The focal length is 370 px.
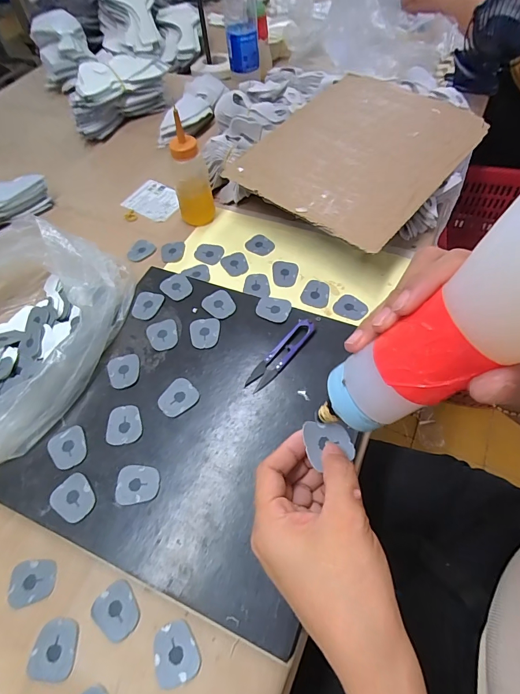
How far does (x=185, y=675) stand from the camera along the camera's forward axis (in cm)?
27.8

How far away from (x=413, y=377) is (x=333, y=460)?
7.6 cm

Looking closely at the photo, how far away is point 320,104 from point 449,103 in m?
0.195

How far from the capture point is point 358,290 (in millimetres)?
456

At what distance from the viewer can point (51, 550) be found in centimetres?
33.2

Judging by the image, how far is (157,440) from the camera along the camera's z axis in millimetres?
353

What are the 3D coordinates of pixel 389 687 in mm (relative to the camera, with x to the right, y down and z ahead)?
(56, 147, 158)

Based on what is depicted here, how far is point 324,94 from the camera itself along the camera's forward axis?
57.6cm

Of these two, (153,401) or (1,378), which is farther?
(1,378)

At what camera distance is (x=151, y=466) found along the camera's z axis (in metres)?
0.340

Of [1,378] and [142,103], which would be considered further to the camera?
[142,103]

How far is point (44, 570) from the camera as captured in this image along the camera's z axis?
0.323 meters

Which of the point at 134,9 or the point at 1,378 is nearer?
the point at 1,378

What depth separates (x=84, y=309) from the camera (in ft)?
1.279

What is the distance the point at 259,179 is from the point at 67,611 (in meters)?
0.495

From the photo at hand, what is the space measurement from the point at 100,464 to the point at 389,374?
0.930 feet

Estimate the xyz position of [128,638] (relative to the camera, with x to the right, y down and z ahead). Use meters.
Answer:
(-0.105, 0.233, 0.293)

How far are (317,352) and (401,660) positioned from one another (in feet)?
0.864

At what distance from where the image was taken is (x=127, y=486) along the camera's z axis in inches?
13.04

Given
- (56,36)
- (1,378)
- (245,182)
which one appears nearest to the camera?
(1,378)

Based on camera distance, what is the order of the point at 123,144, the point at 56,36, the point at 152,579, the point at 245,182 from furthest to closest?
1. the point at 56,36
2. the point at 123,144
3. the point at 245,182
4. the point at 152,579

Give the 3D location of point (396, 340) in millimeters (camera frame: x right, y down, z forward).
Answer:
(69, -3, 185)

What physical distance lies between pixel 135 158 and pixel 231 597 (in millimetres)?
685
